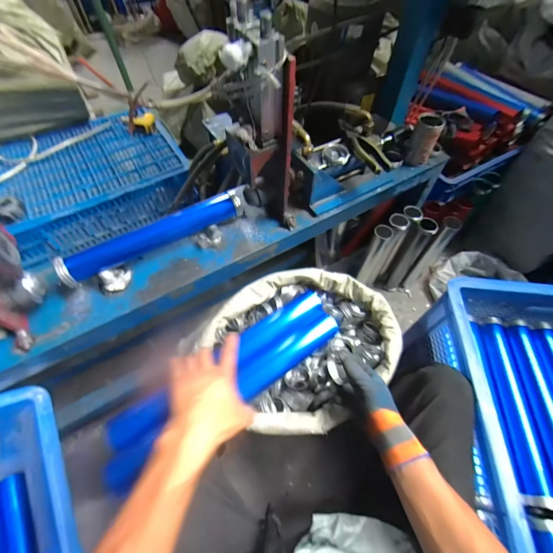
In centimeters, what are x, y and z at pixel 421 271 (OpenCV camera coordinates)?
(53.1, -2.0, 104.3)

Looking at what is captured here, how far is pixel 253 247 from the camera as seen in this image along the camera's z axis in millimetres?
623

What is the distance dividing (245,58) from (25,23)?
0.964 meters

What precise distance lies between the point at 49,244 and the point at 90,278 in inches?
17.73

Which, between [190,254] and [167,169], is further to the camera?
[167,169]

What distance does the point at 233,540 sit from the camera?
0.420 m

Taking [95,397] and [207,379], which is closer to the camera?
[207,379]

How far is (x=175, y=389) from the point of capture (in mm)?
363

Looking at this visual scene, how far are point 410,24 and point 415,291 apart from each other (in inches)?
31.59

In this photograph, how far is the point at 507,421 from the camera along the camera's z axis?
56.4cm

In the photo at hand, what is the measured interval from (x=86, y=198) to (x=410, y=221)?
0.973 meters

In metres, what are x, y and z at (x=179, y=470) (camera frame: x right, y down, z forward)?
(-0.101, 0.201, 0.295)

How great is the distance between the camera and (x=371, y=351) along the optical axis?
0.595 metres

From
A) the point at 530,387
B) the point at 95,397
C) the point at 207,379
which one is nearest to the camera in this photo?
the point at 207,379

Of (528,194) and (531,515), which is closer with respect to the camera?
(531,515)

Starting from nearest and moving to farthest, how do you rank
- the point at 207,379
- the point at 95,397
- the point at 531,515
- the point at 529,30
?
1. the point at 207,379
2. the point at 531,515
3. the point at 95,397
4. the point at 529,30

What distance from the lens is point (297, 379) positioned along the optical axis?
1.978ft

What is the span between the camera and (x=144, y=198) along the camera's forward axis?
0.932m

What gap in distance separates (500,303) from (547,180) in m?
0.529

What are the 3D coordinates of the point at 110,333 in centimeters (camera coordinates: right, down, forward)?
(-33.5, 11.4, 57.4)

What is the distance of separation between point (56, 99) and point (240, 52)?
2.697 ft

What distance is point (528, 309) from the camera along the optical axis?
0.620m

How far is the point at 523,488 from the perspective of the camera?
508 mm
